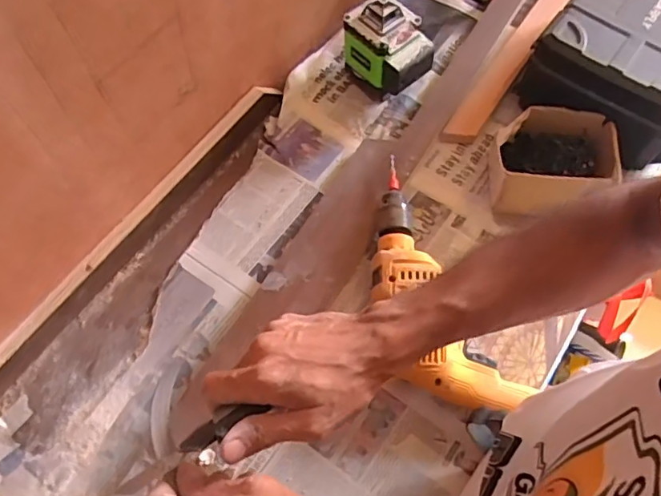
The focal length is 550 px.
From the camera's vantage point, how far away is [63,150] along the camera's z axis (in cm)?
54.5

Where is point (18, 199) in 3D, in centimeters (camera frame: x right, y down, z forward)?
(-29.2, -4.5, 53.5)

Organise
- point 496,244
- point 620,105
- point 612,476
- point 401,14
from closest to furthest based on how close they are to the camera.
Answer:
point 612,476 < point 496,244 < point 620,105 < point 401,14

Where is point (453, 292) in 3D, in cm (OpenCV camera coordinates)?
(9.1, 3.3, 39.8)

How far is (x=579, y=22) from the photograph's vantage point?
658 mm

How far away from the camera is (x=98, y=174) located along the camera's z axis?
0.604 meters

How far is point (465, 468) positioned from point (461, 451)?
1.7cm

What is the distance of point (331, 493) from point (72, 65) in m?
0.479

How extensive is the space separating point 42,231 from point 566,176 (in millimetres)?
578

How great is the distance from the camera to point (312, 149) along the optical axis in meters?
0.758

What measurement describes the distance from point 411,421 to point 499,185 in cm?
30.1

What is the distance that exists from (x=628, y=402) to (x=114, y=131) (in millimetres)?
533

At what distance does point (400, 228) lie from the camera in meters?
0.639

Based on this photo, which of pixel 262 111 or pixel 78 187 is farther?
pixel 262 111

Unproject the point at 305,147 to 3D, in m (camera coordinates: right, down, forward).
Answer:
(-0.033, -0.138, 0.759)

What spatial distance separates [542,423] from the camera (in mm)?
416

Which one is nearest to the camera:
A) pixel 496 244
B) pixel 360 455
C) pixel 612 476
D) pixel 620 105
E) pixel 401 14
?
pixel 612 476

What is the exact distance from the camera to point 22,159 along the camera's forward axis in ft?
1.682

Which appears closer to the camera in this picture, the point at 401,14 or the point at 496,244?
the point at 496,244

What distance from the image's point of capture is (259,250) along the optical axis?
0.694 meters

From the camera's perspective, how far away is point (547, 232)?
40.3 centimetres

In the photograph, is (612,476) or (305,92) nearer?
(612,476)

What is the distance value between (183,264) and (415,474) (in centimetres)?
36.8
